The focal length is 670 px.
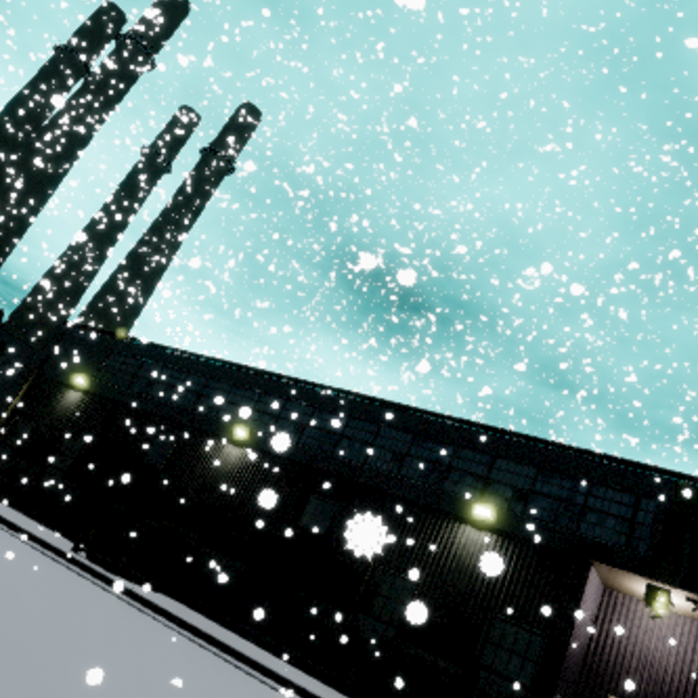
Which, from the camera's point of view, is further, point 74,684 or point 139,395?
point 139,395

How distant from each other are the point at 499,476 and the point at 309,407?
23.3 feet

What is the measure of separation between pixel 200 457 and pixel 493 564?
64.5 ft

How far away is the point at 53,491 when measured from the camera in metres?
25.9

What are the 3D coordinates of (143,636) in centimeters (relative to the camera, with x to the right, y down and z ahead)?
(-358, 500, 1196)

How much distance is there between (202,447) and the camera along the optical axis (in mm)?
23717

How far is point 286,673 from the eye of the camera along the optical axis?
15.0 m

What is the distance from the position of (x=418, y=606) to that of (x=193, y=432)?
1958 cm

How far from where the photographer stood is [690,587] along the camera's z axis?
1476 cm

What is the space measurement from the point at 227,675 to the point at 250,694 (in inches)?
39.7

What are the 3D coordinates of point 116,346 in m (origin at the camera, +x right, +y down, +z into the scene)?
(-9.96, -0.10, 28.93)

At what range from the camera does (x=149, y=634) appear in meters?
12.7

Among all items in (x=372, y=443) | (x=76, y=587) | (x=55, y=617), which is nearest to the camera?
(x=55, y=617)

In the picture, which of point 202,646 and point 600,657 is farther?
point 600,657

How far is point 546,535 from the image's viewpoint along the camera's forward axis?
1714 cm

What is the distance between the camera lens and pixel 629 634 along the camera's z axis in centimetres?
1699

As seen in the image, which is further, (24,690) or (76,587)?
(76,587)

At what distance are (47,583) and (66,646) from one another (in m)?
5.19

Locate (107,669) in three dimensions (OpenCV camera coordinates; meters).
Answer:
(-2.73, 3.63, 7.78)

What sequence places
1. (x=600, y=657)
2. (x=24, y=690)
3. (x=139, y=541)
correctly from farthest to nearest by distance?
(x=139, y=541) > (x=600, y=657) > (x=24, y=690)

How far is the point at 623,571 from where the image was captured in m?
15.6

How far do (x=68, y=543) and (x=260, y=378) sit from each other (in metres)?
8.18

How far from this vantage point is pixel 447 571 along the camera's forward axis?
698 inches
